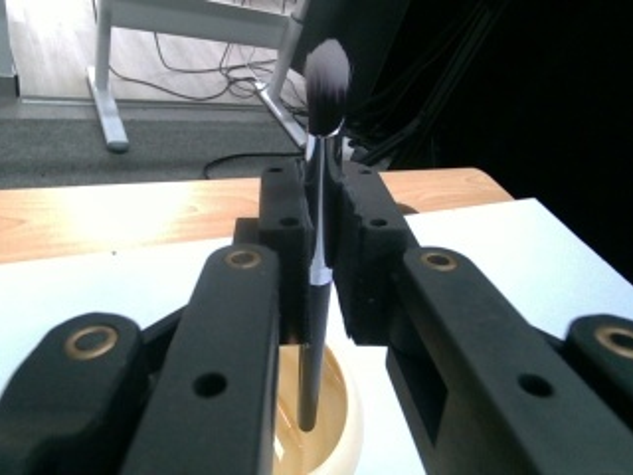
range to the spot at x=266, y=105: 1.989 meters
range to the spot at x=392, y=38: 1.674 meters
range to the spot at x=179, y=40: 2.156 meters
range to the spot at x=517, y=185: 1.467 meters
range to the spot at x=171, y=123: 1.603 meters
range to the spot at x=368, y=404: 0.298 meters
